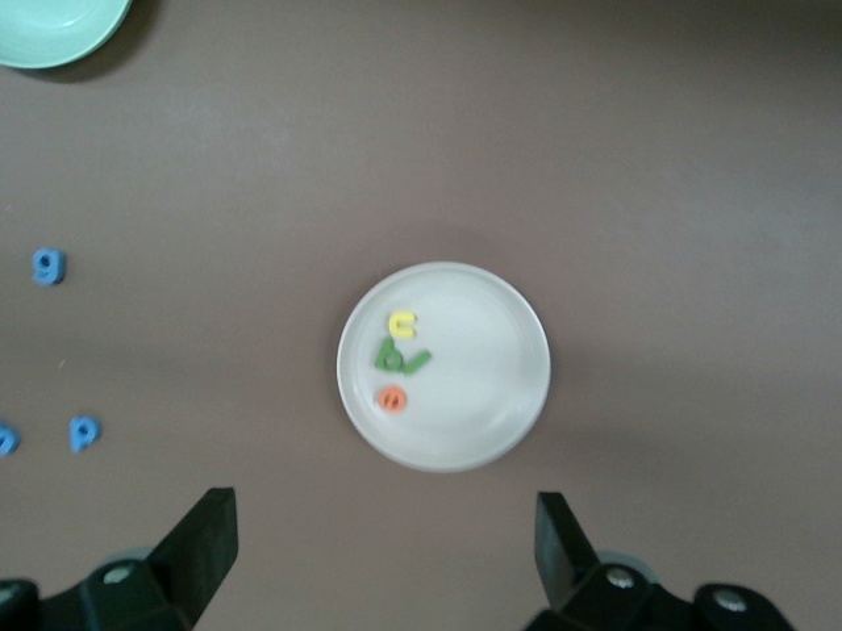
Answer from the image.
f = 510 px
How far are you from the beige plate at 487,381? Measure from the fingertips. Roughly is fine.
346 millimetres.

